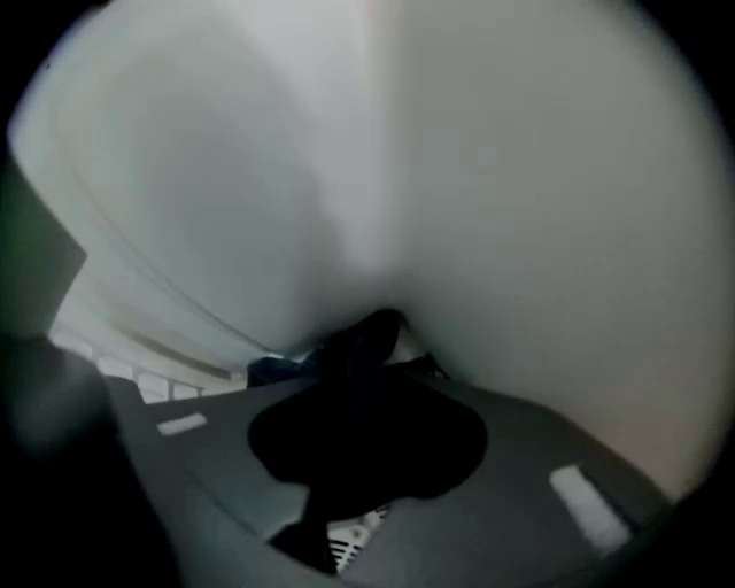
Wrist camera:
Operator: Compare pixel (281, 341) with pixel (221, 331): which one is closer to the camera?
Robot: Pixel (221, 331)
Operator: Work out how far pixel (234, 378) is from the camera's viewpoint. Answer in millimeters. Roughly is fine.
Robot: Around 105 mm
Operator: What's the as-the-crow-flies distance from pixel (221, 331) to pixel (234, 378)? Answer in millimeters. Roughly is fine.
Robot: Around 62 mm
